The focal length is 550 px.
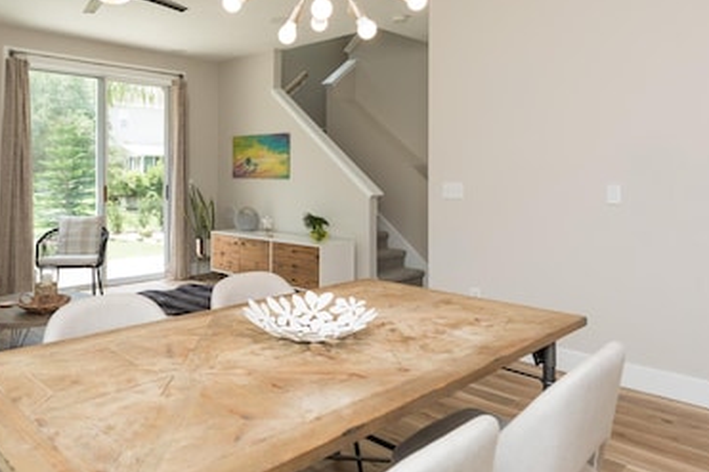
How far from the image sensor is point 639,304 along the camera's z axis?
349 centimetres

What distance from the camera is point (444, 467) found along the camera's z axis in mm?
934

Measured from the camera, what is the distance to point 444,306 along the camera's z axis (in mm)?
2260

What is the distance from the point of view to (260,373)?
1426 millimetres

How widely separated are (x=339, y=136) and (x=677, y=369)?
468cm

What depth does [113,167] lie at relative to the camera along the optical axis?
19.1 ft

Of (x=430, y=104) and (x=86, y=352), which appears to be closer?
(x=86, y=352)

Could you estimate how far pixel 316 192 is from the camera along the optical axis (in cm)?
587

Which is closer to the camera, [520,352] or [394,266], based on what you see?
[520,352]

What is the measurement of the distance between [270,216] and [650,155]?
397 cm

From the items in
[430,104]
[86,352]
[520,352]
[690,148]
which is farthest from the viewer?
[430,104]

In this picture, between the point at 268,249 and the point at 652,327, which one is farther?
the point at 268,249

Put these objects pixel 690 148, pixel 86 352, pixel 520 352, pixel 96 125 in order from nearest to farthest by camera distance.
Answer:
pixel 86 352 → pixel 520 352 → pixel 690 148 → pixel 96 125

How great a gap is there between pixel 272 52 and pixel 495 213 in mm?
3456

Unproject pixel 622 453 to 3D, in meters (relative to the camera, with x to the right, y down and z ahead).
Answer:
(1.15, 0.94, 2.75)

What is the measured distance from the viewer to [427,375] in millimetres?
1484

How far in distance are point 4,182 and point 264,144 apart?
8.96 ft

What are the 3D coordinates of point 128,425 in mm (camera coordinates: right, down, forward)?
(-455, 375, 1098)

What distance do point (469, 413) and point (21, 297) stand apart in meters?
2.90

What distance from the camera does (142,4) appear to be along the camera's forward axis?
13.8 feet

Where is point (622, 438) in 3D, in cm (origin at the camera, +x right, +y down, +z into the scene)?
(122, 93, 291)

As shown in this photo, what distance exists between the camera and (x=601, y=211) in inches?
140

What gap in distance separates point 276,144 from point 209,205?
123 centimetres
